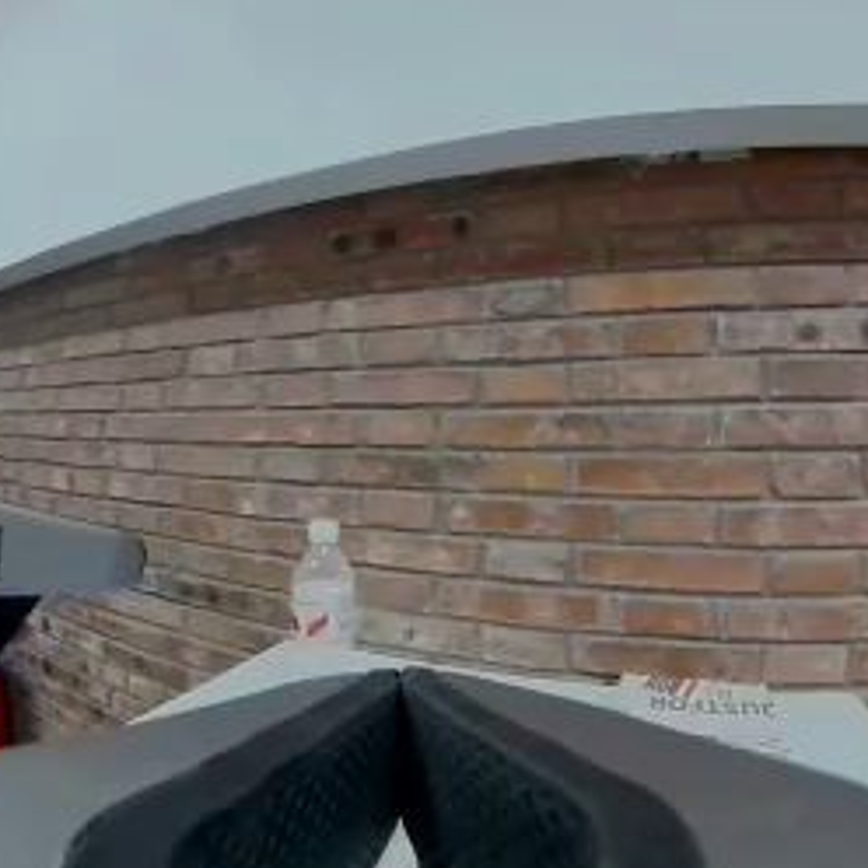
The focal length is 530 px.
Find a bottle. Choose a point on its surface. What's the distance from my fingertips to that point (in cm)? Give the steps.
Where the fingertips would meet: pixel (368, 661), depth ≈ 10.7 cm
Bottle: pixel (320, 582), depth ≈ 55.0 cm
Ahead = object depth - fingertip depth = 55.0 - 10.7 = 44.3 cm
Right of the fingertips ≈ -8.0 cm
Down from the fingertips ≈ 13.0 cm
Distance = sqrt(ahead^2 + right^2 + down^2) = sqrt(44.3^2 + (-8.0)^2 + 13.0^2) = 46.9 cm
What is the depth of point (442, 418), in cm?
73.4
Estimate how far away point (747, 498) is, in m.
0.575
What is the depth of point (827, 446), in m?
0.540
